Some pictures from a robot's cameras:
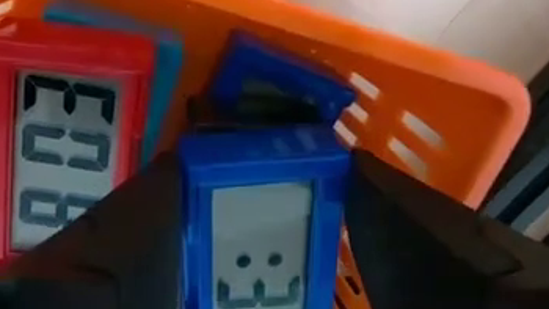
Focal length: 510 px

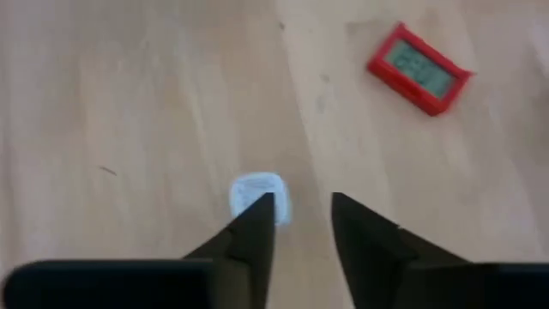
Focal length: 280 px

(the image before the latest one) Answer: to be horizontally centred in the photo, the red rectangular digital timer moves right.
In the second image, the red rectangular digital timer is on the right.
